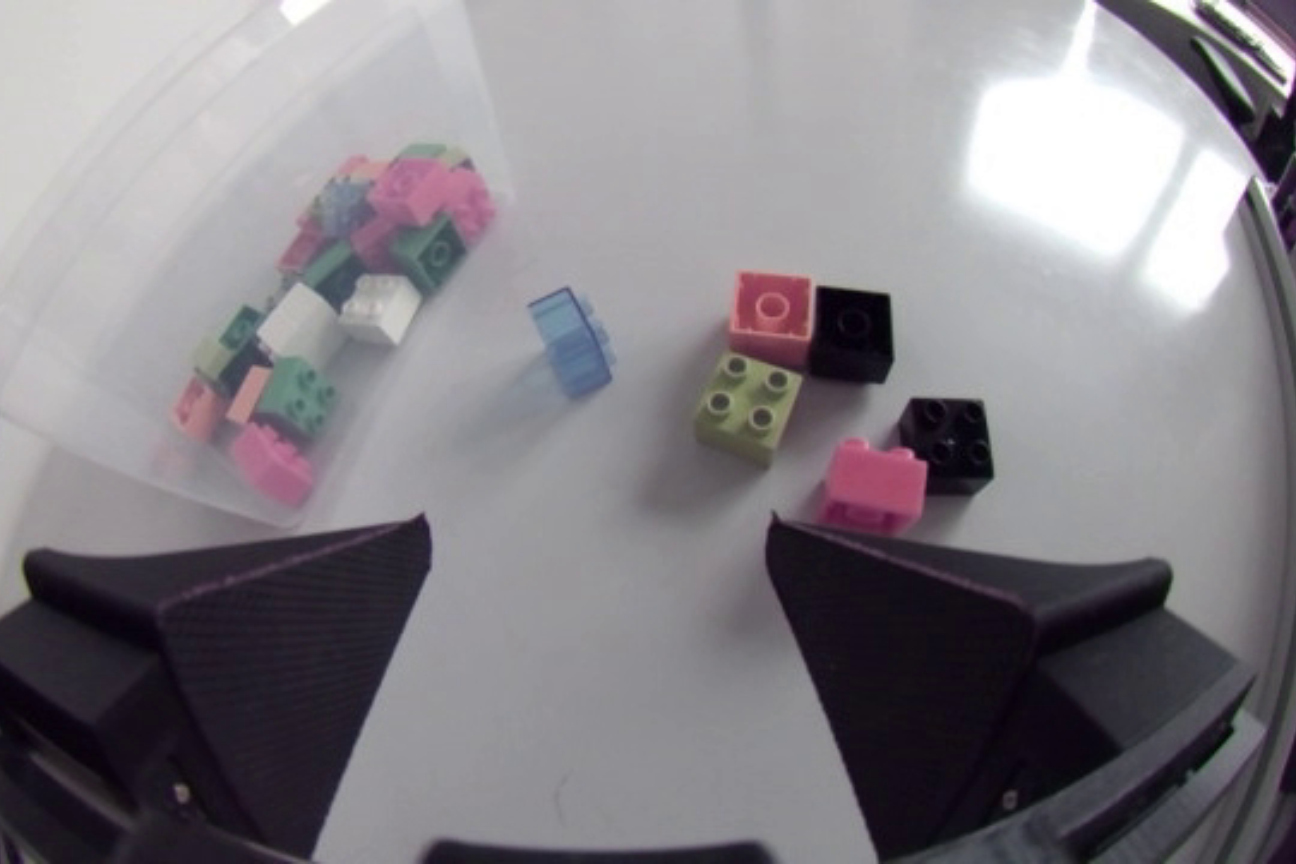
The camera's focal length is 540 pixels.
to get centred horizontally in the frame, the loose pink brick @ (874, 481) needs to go left.
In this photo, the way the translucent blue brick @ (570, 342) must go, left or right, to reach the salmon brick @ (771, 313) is right.
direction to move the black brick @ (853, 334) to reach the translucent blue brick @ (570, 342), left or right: left
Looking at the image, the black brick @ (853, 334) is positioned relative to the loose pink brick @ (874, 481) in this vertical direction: up.
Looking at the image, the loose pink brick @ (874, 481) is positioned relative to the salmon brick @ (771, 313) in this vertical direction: down.
